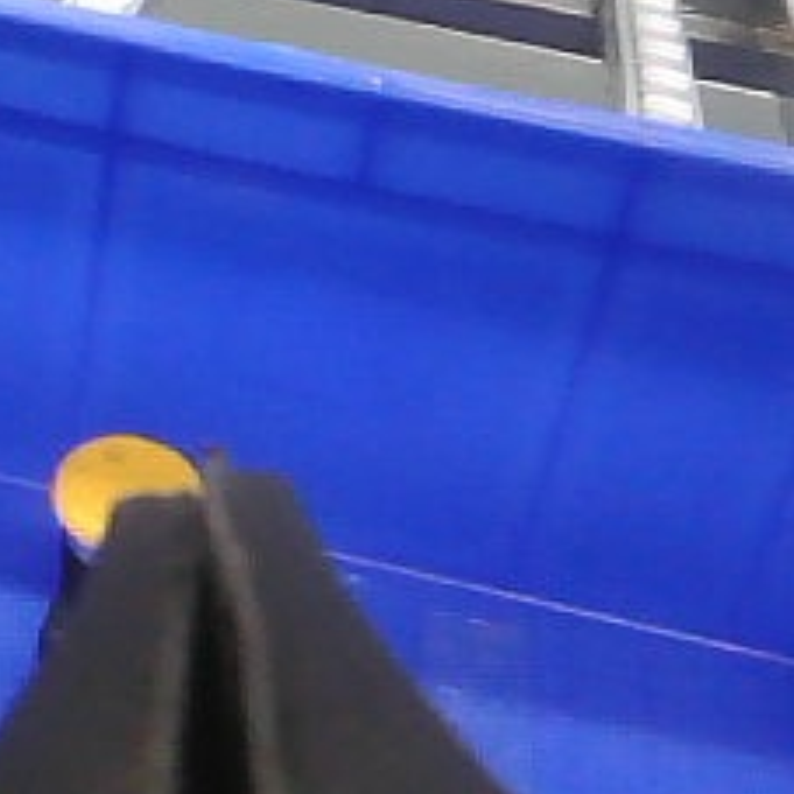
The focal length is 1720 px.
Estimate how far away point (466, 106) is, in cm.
44.9
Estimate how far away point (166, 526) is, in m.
0.10
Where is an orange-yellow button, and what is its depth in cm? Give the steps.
Position in the image: (138, 463)
Edges: (56, 515), (175, 448)
Span in pixels = √((175 - 56)² + (515 - 448)²) = 137 px
True span ≈ 3.6 cm
Depth = focal length × true span / span in pixels = 1720 × 3.6 / 137 = 45.2 cm
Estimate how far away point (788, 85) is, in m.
0.96
